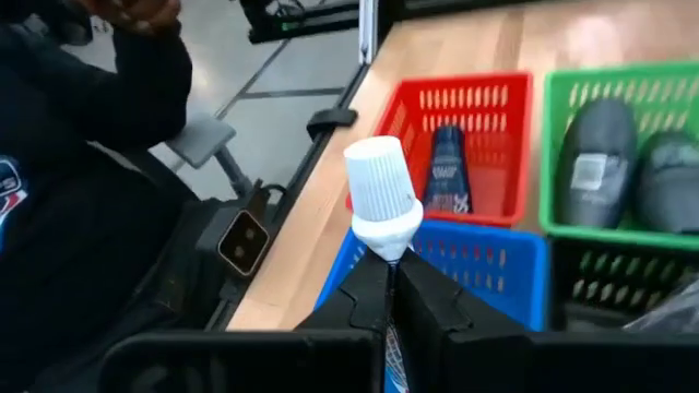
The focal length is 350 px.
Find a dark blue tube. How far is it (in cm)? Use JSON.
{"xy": [447, 170], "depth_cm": 28.0}
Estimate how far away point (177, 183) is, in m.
0.777
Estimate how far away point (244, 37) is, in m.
3.109
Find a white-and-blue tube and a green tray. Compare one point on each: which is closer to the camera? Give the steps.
White-and-blue tube: at (381, 202), depth ≈ 9.0 cm
Green tray: at (643, 90), depth ≈ 25.1 cm
Depths: 9.0 < 25.1
Closer: white-and-blue tube
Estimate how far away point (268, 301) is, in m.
0.282
